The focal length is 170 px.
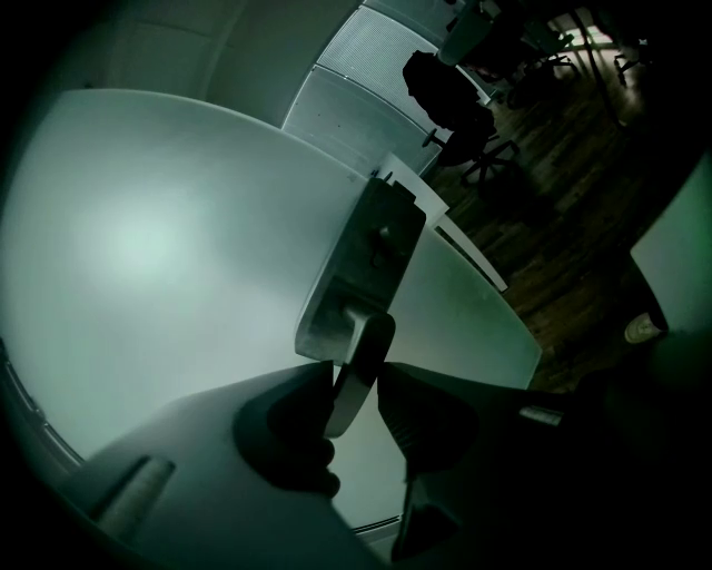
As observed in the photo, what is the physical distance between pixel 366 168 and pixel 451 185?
1388 mm

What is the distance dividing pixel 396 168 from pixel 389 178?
97 millimetres

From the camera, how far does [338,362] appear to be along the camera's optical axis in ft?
0.391

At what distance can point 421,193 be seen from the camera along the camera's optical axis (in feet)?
2.207

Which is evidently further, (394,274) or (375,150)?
(375,150)

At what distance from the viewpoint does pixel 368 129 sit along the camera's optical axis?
6.404ft

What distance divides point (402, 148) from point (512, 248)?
7.312 ft

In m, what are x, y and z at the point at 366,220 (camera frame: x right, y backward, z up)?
(0.007, -0.120, 0.045)

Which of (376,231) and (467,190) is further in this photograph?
(467,190)

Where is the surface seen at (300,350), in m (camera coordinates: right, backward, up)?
(-0.041, -0.116, -0.051)

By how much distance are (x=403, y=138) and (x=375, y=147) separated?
1.444ft

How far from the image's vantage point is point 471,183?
1342 millimetres

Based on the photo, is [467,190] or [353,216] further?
[467,190]

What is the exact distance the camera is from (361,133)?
6.534 feet

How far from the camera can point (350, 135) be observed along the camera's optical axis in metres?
2.017

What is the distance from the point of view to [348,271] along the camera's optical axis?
0.122 m

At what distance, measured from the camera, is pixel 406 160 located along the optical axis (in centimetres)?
224.3

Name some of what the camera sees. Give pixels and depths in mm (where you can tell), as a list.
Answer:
- wood floor (556, 222)
- black office chair (445, 96)
- grey metal lever (376, 328): 95 mm
